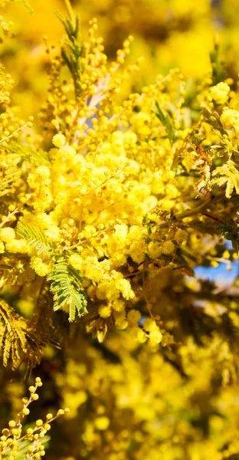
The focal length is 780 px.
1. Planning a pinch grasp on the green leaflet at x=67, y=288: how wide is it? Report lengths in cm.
1.4 cm.
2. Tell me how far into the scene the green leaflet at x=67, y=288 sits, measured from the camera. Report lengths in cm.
33.9 cm.
